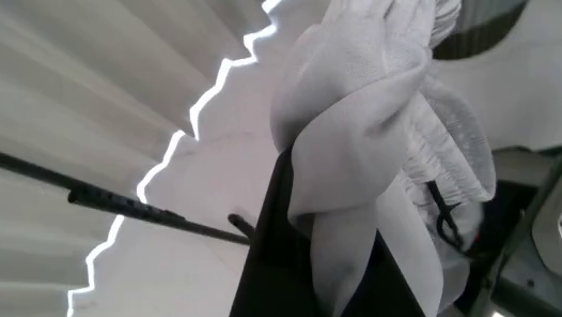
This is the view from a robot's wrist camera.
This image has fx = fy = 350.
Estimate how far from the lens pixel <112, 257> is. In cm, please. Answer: about 149.1 cm
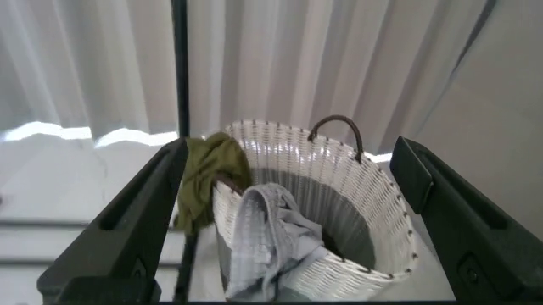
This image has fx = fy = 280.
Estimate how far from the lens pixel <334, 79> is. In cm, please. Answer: about 130.1 cm
